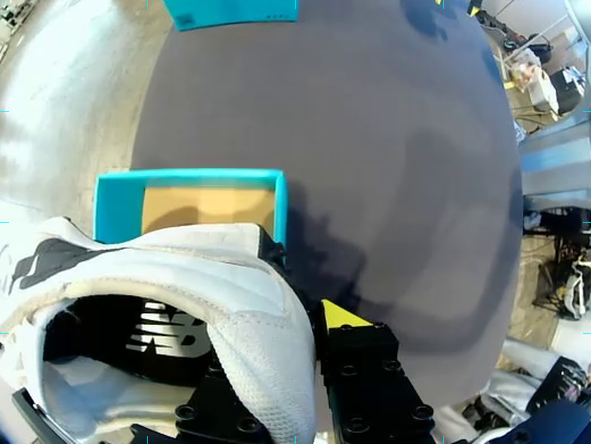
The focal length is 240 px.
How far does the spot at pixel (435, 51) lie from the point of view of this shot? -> Estimated at 42.6 centimetres.
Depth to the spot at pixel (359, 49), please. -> The depth is 42.2 centimetres.
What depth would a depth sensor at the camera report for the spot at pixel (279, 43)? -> About 41.8 centimetres from the camera.
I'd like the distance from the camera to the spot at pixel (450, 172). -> It's 43.0 centimetres away.
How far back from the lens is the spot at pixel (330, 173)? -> I'd estimate 42.5 centimetres.
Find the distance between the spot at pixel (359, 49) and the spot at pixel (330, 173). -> Around 30.7 centimetres.
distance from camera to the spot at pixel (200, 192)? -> Around 41.2 centimetres.
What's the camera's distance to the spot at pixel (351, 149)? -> Roughly 42.5 centimetres.
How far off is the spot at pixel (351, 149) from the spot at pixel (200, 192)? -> They're about 29.0 centimetres apart.
